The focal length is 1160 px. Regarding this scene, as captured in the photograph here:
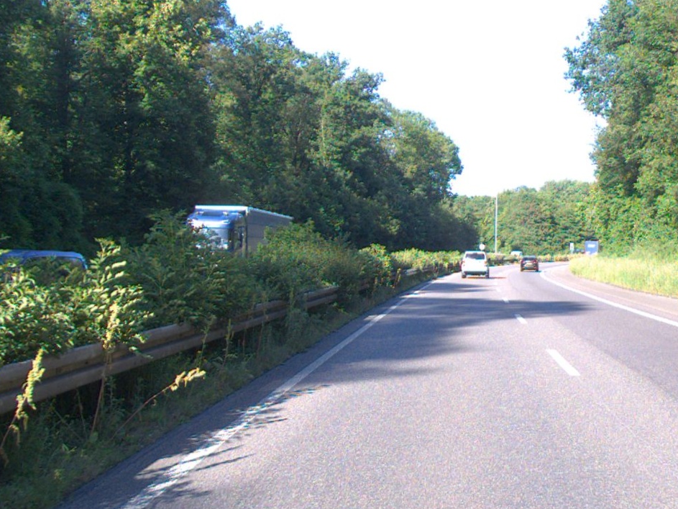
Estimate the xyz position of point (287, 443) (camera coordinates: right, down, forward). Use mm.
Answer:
(-409, 1470, 9607)

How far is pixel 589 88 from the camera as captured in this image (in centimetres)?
7729

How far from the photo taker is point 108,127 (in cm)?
7560

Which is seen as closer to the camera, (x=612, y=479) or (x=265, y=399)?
(x=612, y=479)

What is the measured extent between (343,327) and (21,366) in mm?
16679

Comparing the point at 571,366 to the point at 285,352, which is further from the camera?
the point at 285,352

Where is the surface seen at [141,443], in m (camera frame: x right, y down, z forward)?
(-1.59, 1.47, 9.74)

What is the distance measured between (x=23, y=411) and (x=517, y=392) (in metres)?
6.12

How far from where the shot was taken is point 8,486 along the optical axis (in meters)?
7.82

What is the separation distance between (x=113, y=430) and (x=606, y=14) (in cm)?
6715

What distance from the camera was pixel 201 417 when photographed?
37.2ft

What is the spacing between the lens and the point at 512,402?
12243 millimetres

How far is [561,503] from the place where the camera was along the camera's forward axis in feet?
23.6

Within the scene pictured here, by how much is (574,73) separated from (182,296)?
219ft

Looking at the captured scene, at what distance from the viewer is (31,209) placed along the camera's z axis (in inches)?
2333

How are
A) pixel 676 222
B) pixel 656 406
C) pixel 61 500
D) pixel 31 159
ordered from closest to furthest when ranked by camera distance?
pixel 61 500 < pixel 656 406 < pixel 31 159 < pixel 676 222

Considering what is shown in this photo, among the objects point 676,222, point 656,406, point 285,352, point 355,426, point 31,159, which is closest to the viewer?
point 355,426

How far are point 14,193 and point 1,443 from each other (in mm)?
45541

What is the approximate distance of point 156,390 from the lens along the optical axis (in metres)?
11.9

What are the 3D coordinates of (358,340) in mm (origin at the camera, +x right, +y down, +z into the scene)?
(368, 1487, 21337)

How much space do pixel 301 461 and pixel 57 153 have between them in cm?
6224

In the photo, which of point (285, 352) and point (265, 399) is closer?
point (265, 399)

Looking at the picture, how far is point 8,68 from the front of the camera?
188 ft
